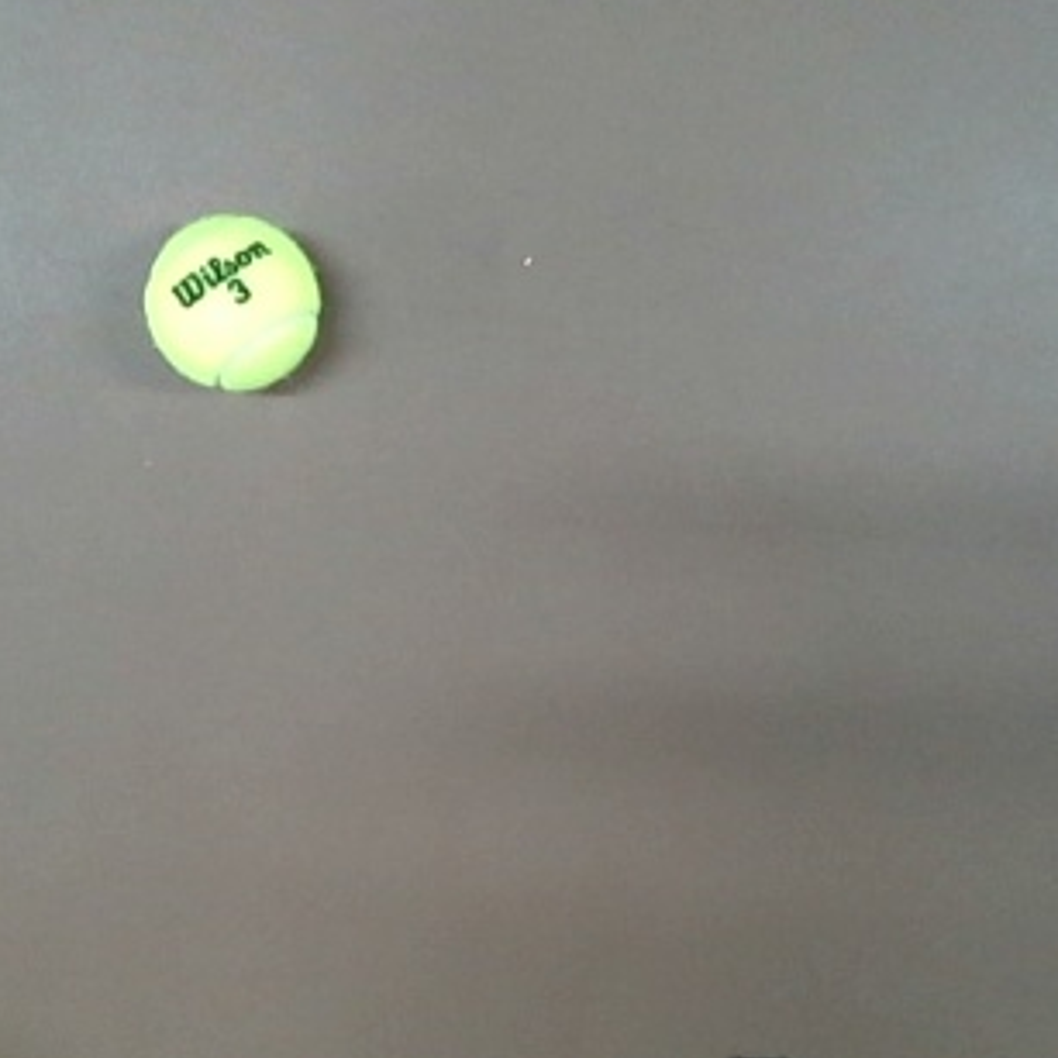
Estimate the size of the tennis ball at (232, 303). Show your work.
Actual span ≈ 6.7 cm
Edge pixels: (232, 215), (232, 391)
Span in pixels = 391 - 215 = 176 px
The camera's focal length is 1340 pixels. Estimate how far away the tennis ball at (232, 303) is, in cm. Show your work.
Depth = focal length * actual span / span in pixels = 1340 * 6.7 / 176 = 51.0 cm
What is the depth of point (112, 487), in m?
0.580
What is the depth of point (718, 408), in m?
0.577
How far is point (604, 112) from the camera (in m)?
0.550
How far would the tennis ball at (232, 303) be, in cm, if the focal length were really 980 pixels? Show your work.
Depth = focal length * actual span / span in pixels = 980 * 6.7 / 176 = 37.3 cm
